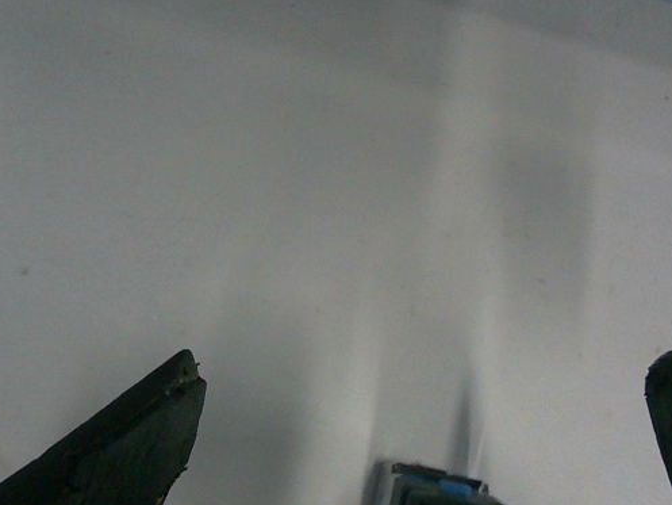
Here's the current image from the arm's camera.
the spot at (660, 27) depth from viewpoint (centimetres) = 21.8
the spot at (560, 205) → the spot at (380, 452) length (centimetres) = 10.8
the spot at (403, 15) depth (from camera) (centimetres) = 20.4
